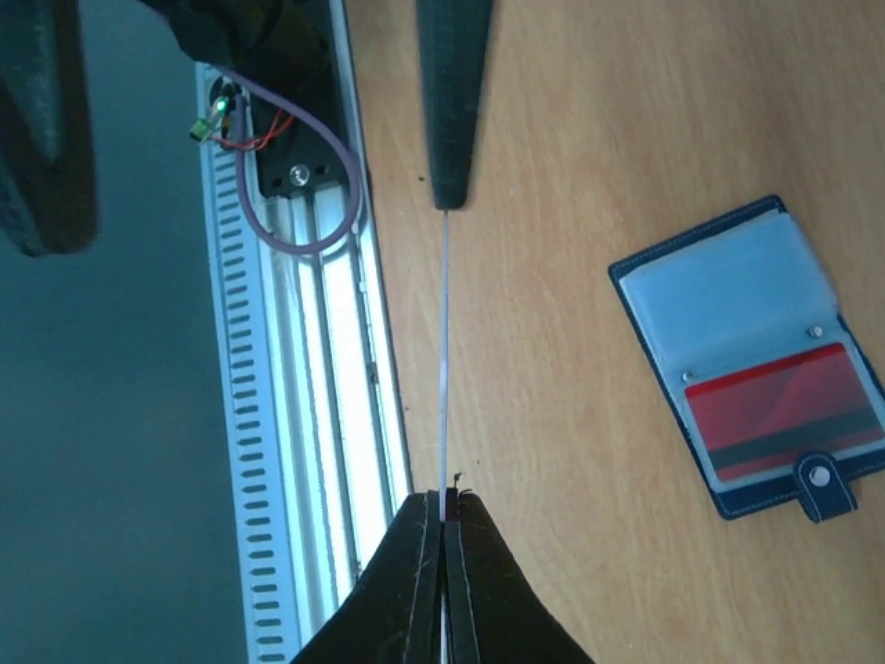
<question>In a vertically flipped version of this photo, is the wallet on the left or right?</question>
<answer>Right.</answer>
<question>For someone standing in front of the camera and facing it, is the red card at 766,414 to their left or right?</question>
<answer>Left.</answer>
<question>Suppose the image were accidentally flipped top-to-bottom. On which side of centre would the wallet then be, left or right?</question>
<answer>Right.</answer>
